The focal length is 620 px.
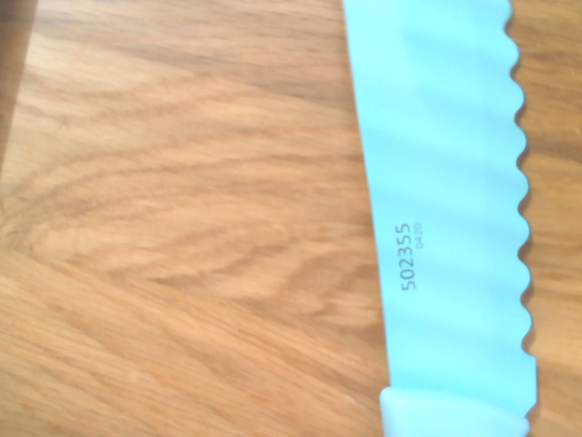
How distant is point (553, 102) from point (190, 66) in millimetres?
83

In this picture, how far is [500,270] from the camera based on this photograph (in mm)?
137

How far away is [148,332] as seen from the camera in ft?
0.47

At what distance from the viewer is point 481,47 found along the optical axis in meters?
0.14

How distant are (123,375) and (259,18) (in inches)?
3.41

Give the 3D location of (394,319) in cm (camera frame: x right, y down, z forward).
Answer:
(2.3, 2.2, 13.6)

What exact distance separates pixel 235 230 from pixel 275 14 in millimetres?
50

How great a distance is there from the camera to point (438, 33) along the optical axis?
13.6cm

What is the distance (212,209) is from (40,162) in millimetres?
40

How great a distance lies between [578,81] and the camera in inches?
5.53

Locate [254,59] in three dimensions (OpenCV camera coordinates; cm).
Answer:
(-0.8, -3.6, 14.1)

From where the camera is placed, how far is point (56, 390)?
0.467 feet

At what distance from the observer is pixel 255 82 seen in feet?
0.46

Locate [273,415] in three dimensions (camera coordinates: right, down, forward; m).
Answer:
(-0.004, 0.045, 0.143)

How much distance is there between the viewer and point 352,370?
0.14 m

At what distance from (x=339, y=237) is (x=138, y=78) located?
0.06 meters

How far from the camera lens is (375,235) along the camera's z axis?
141mm
